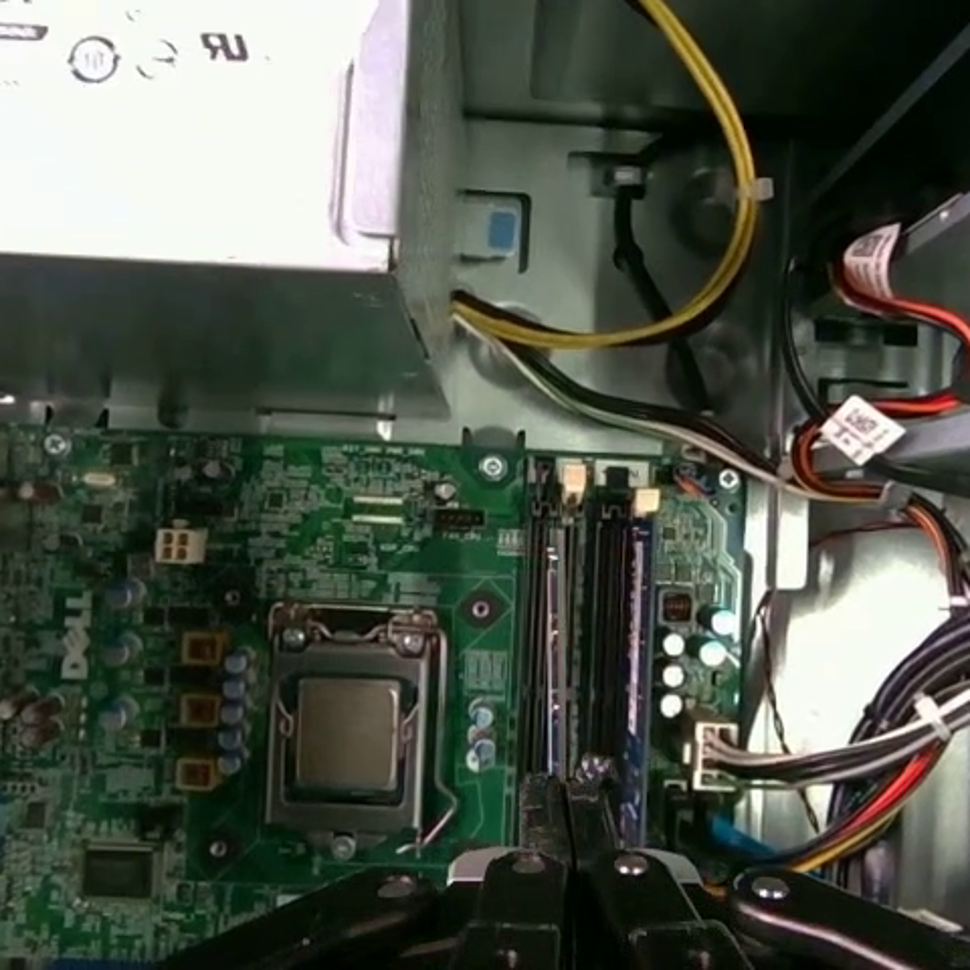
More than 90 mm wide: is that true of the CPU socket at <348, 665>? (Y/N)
N.
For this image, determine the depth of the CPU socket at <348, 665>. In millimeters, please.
About 237 mm.
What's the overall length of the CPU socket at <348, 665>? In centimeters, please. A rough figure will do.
About 7 cm.
